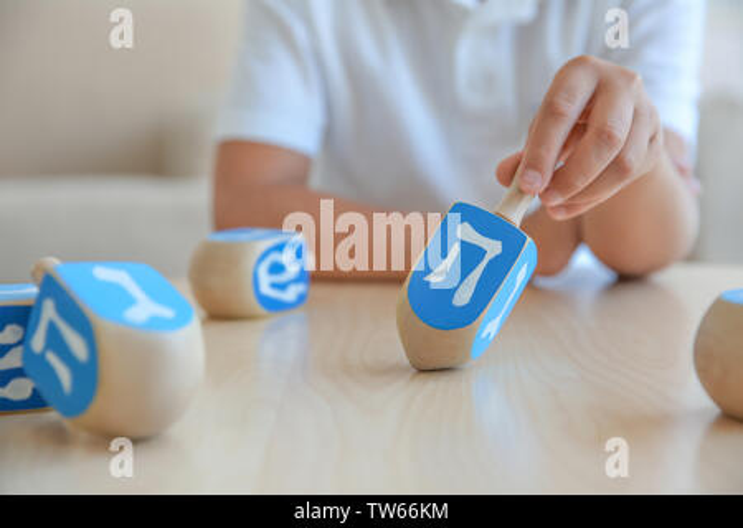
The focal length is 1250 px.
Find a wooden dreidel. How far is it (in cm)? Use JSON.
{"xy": [466, 282], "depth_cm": 53.2}
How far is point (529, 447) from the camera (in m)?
0.457
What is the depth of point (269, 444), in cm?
45.9
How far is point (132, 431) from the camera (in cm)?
45.5
